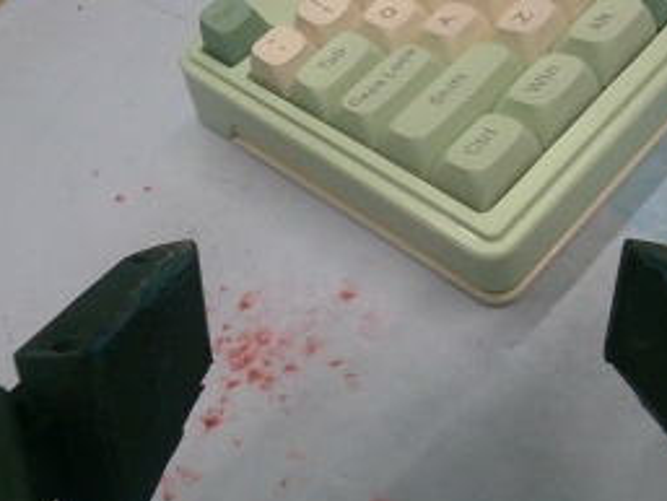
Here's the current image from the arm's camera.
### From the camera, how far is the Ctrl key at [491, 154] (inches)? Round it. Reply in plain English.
The depth of the Ctrl key at [491, 154] is 5 in.

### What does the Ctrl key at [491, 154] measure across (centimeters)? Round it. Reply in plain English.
The Ctrl key at [491, 154] is roughly 2 cm across.

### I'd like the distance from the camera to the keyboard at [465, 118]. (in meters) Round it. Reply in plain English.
The camera is separated from the keyboard at [465, 118] by 0.14 m.

